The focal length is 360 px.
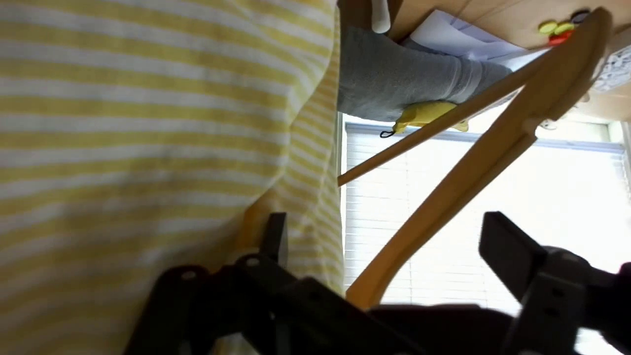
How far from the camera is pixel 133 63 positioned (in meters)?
0.118

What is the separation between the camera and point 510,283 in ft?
0.445

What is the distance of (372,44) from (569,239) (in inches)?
31.03

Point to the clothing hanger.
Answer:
(468,178)

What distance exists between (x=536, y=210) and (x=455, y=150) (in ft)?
0.942

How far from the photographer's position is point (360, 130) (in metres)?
1.004

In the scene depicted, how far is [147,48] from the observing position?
0.395ft

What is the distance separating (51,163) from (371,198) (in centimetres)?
90.5

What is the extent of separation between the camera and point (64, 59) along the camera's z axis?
0.104m

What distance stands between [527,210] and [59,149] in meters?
1.140

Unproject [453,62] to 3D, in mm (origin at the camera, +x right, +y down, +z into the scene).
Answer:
(282, -245, 755)

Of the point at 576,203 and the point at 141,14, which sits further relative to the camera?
the point at 576,203

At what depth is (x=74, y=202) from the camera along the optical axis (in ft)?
0.364

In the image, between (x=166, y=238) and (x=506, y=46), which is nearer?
(x=166, y=238)

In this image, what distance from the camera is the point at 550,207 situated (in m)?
1.032

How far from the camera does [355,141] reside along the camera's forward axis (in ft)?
3.273

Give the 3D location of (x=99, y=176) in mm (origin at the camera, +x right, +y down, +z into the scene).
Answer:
(-69, -1, 115)

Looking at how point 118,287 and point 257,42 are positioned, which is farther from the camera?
point 257,42
